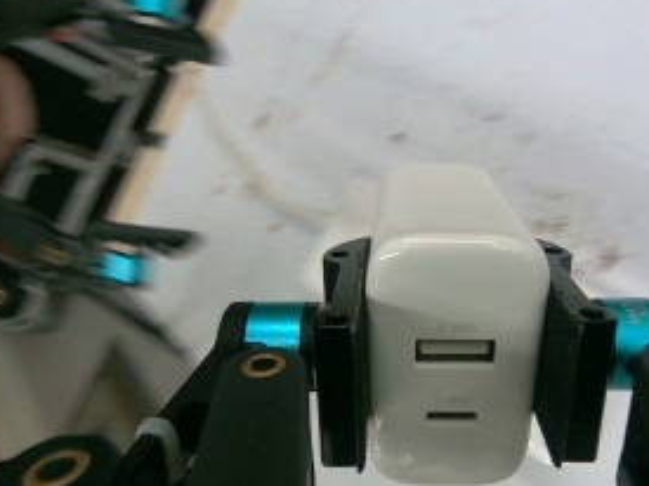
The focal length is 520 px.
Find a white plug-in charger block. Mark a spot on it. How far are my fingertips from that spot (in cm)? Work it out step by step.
Where the fingertips would meet: at (429, 279), depth ~ 11.2 cm
White plug-in charger block: at (456, 279), depth ~ 8.3 cm
Ahead = object depth - fingertip depth = 8.3 - 11.2 = -2.9 cm
Right of the fingertips ~ 0.2 cm
Down from the fingertips ~ -0.2 cm
Distance = sqrt(ahead**2 + right**2 + down**2) = sqrt((-2.9)**2 + 0.2**2 + (-0.2)**2) = 2.9 cm
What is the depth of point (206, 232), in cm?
49.4
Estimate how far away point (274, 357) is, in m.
0.073
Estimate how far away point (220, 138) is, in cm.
51.5
